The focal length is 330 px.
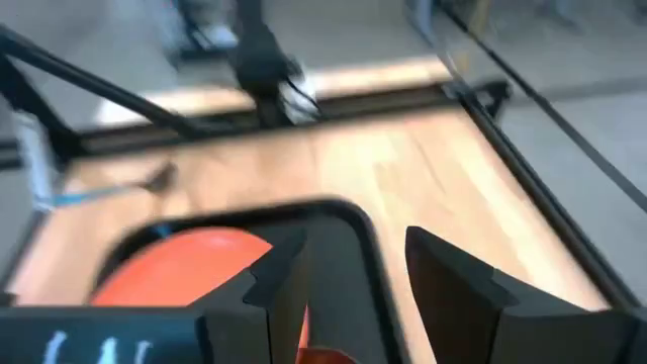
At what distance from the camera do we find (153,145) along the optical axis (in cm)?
57.2

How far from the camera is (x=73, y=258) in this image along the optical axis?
438 millimetres

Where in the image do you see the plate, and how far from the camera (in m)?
(182, 268), 0.403 m

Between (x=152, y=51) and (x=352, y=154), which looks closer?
(x=352, y=154)

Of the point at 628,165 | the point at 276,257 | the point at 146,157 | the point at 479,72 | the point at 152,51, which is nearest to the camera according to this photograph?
the point at 276,257

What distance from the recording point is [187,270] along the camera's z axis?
0.402 m

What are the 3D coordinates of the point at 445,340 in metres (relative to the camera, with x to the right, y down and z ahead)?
(0.029, 0.037, 0.077)

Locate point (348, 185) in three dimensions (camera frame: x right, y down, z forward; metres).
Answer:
(0.036, 0.004, 0.496)

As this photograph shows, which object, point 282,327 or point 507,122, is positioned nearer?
point 282,327

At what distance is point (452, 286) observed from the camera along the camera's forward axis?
2.86 inches

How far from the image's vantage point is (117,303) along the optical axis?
365mm

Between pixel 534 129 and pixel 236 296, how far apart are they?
83.01 inches

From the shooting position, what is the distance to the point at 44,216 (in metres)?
0.491

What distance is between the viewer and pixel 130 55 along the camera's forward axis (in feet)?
8.361

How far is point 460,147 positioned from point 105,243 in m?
0.553

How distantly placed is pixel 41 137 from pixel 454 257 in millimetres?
656

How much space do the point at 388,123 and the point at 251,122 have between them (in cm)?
24.6

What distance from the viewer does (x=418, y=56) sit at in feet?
7.587
